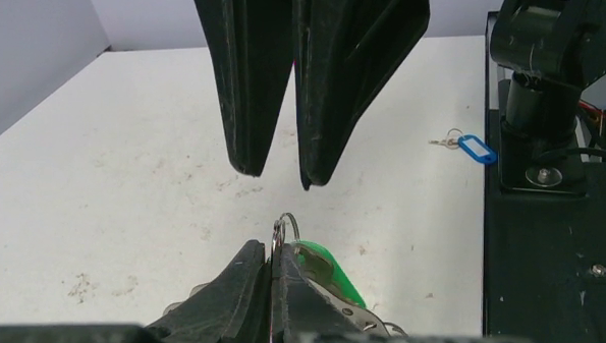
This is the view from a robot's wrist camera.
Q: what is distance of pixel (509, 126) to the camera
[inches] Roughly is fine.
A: 18 inches
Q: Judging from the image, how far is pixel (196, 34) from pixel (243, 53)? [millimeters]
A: 785 millimeters
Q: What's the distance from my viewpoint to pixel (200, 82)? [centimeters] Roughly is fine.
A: 70 centimeters
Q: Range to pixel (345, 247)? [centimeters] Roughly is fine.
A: 39 centimeters
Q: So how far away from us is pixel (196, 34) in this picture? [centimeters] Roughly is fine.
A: 87 centimeters
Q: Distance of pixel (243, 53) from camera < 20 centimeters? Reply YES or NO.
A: YES
